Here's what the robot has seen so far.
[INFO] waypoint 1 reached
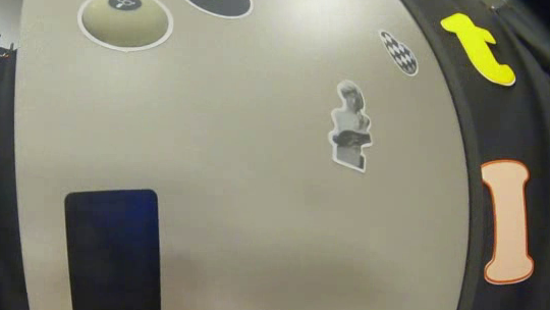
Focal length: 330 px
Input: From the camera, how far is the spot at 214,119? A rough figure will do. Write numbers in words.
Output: six inches
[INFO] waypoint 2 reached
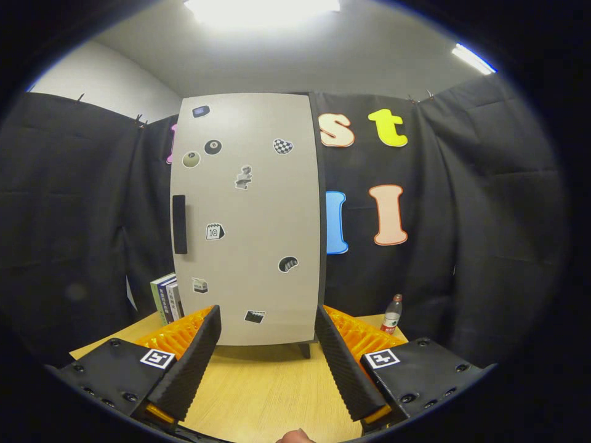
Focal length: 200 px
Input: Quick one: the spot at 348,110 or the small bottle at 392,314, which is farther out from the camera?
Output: the spot at 348,110
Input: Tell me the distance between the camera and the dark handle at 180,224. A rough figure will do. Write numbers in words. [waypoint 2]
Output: fourteen inches
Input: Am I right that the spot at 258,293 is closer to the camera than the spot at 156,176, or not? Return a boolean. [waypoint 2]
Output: true
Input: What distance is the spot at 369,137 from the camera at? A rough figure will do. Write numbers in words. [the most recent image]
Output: thirty-five inches
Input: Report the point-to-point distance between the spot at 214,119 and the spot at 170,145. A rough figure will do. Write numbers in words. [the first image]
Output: one inch
